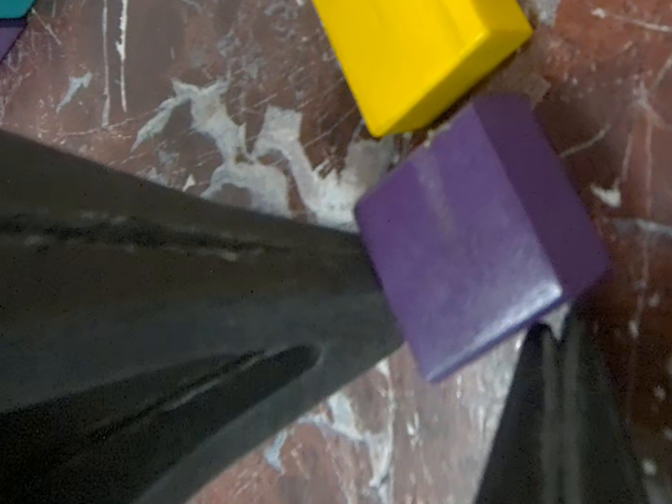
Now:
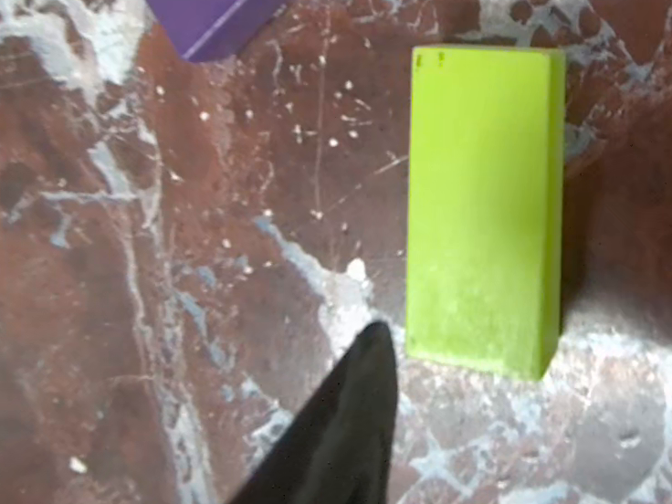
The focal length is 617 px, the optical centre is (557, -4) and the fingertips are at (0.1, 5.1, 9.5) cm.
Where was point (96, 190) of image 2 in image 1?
[315, 410]
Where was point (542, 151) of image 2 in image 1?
out of view
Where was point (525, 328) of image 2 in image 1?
out of view
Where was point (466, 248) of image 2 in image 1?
out of view
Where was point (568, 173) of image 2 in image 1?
out of view
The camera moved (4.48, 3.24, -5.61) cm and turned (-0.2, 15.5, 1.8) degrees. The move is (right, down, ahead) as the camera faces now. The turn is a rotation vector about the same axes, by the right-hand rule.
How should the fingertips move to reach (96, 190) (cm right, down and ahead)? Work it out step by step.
Same point in image 1: (315, 410)
Lens distortion: small
Without the rotation = (315, 410) rotated by (0.2, -15.5, -1.8) degrees = (111, 484)
Parallax in y = 484 - 190 = 294 px
Pixels from centre = 484 - (-4) = 488 px
Depth = (focal length × move down - pixels from centre × move ahead) / parallax = (617 × 3.24 - 488 × (-5.61)) / 294 = (1999.08 - (-2737.68)) / 294 = 4736.76 / 294 = 16.1 cm
Right of the camera ≈ -12.0 cm
Down from the camera ≈ 4.7 cm
From the fingertips = (right, down, depth) - fingertips = (-12.0, 4.7, 16.1) - (0.1, 5.1, 9.5) = (-12.1, -0.4, 6.6) cm
Would the fingertips close on that exact spot? no
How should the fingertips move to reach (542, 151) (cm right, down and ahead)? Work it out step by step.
Same point in image 1: out of view, so can't triangulate
Depth ≈ 12.2 cm
Right of the camera ≈ -0.3 cm
Down from the camera ≈ 2.8 cm
From the fingertips = (right, down, depth) - fingertips = (-0.3, 2.8, 12.2) - (0.1, 5.1, 9.5) = (-0.4, -2.3, 2.7) cm
Would the fingertips close on that exact spot? no
